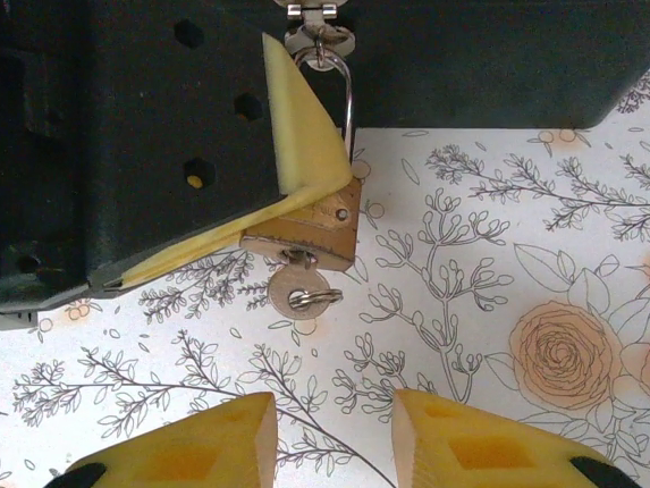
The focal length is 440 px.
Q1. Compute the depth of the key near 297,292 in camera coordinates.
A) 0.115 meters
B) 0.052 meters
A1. A

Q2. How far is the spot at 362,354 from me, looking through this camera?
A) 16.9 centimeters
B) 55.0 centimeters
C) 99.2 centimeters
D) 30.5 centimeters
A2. A

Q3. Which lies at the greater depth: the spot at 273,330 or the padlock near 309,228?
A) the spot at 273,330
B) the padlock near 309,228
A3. A

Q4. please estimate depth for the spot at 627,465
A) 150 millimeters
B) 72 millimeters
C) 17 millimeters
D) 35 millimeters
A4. A

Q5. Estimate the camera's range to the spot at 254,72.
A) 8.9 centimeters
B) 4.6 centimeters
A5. A

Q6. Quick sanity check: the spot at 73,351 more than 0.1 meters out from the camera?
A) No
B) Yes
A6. B

